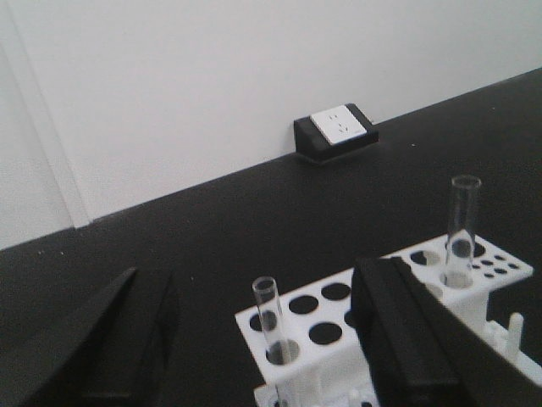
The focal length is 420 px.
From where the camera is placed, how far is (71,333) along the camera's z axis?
83 millimetres

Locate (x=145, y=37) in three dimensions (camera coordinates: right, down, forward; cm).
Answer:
(-18.7, -23.6, 67.2)

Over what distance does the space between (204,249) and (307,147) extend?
0.336 m

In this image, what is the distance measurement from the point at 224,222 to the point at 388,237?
0.803ft

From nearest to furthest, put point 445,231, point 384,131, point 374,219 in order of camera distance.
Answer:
point 445,231 < point 374,219 < point 384,131

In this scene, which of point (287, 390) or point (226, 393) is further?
point (226, 393)

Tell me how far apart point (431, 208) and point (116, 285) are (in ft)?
1.847

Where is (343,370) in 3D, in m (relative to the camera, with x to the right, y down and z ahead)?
(0.058, 0.134, 0.301)

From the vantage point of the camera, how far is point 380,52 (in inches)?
35.16

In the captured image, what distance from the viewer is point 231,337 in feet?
1.404

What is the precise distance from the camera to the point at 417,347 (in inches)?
3.52

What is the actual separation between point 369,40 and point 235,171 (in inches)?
15.37

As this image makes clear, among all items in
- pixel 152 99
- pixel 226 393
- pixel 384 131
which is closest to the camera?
pixel 226 393

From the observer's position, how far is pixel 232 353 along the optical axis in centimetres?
40.8

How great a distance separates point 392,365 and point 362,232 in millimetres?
489

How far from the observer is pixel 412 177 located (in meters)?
0.691

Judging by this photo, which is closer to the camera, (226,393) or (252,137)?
(226,393)

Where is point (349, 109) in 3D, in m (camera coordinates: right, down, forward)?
(0.181, -0.155, 0.864)

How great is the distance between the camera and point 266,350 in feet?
0.938

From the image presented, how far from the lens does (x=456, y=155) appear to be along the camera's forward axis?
2.429 feet

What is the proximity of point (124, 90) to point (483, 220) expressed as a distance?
56.9cm

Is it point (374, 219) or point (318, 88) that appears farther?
point (318, 88)

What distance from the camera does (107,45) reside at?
0.652 metres
